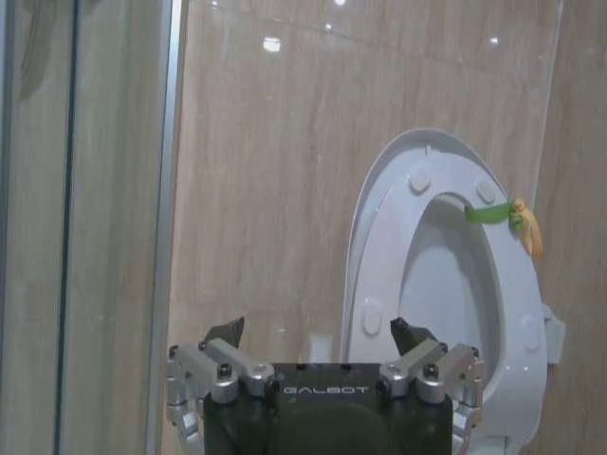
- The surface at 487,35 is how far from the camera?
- 91.9cm.
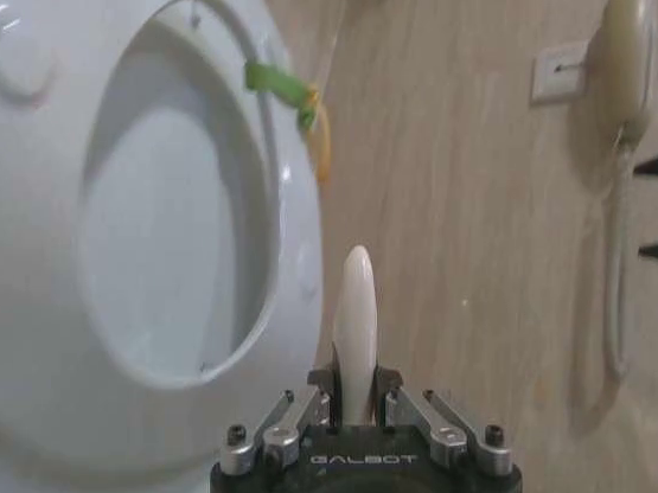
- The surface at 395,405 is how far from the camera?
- 17.2cm.
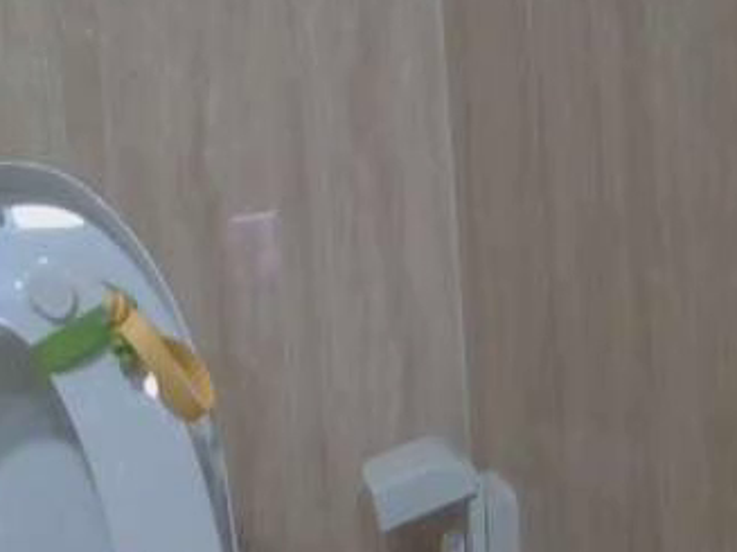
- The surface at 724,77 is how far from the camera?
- 46.0cm.
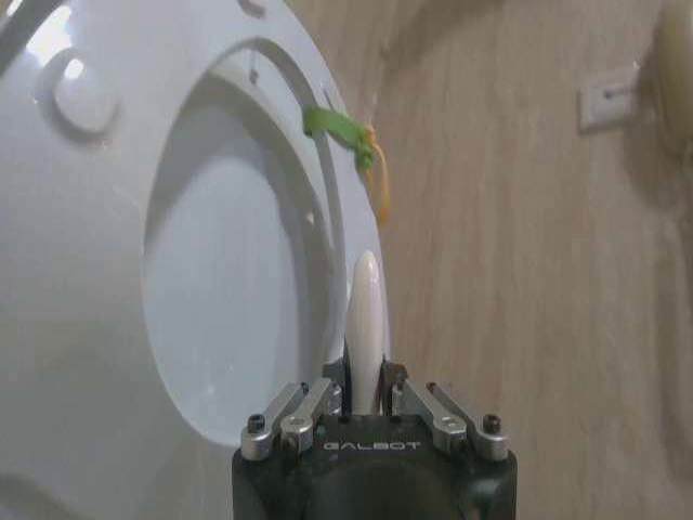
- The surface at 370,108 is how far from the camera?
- 111.7cm.
